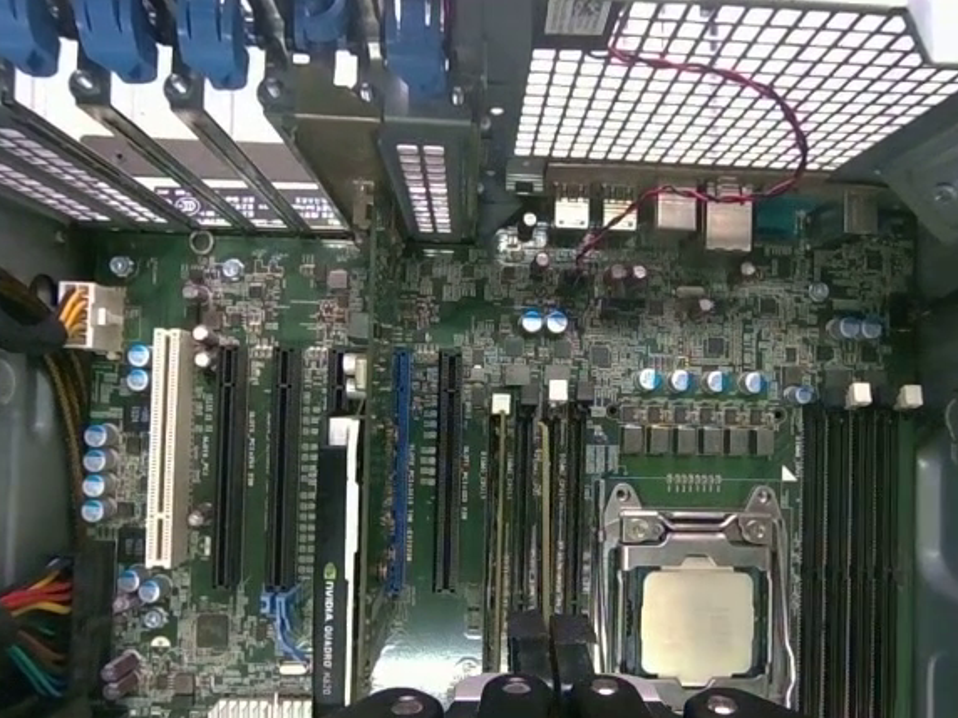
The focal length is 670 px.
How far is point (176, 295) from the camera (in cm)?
25.1
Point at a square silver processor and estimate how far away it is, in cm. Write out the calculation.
Location: (699, 626)
Edge pixels: (640, 621), (754, 621)
Span in pixels = 754 - 640 = 114 px
Real span ~ 4.4 cm
Depth = focal length * real span / span in pixels = 670 * 4.4 / 114 = 25.9 cm
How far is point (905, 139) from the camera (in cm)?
19.7
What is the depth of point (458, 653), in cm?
25.2
